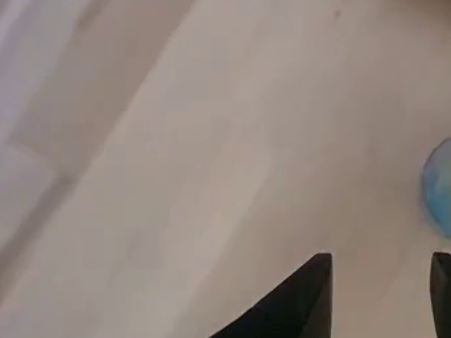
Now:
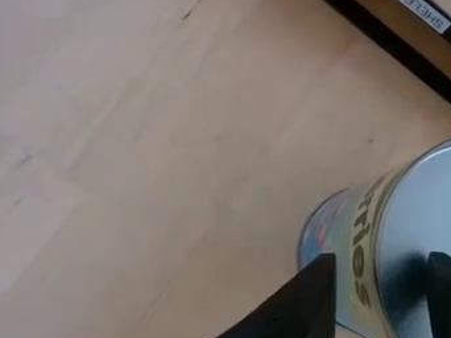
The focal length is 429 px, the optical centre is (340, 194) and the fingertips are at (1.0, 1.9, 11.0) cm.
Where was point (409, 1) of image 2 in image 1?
out of view
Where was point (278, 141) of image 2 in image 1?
[410, 98]
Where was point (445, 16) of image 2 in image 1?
out of view
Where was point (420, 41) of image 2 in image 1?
out of view
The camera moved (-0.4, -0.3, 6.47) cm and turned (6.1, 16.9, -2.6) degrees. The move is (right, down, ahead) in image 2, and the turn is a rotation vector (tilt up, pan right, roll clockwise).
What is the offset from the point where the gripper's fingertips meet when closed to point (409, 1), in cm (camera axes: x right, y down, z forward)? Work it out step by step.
Same point in image 1: out of view, so can't triangulate
Estimated depth ~ 17.8 cm
Right of the camera = (x - centre x) * depth / focal length = (409 - 340) * 17.8 / 429 = 2.9 cm
Down from the camera = (y - centre y) * depth / focal length = (1 - 194) * 17.8 / 429 = -8.0 cm
Offset = (right, down, depth) - fingertips = (2.9, -8.0, 17.8) - (1.0, 1.9, 11.0) = (1.9, -9.9, 6.8) cm
Would the fingertips close on that exact spot? no
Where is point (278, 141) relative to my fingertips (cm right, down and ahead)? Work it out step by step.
Same point in image 1: (410, 98)
Lens distortion: small
Without the rotation = (410, 98) rotated by (-6.1, -16.9, 2.6) degrees = (285, 146)
Shift in x = 285 - 278 = 7 px, too small to triangulate
Estimated depth ~ 19.2 cm
Right of the camera = (x - centre x) * depth / focal length = (278 - 340) * 19.2 / 429 = -2.8 cm
Down from the camera = (y - centre y) * depth / focal length = (141 - 194) * 19.2 / 429 = -2.4 cm
Offset = (right, down, depth) - fingertips = (-2.8, -2.4, 19.2) - (1.0, 1.9, 11.0) = (-3.8, -4.3, 8.2) cm
Would the fingertips close on that exact spot? no
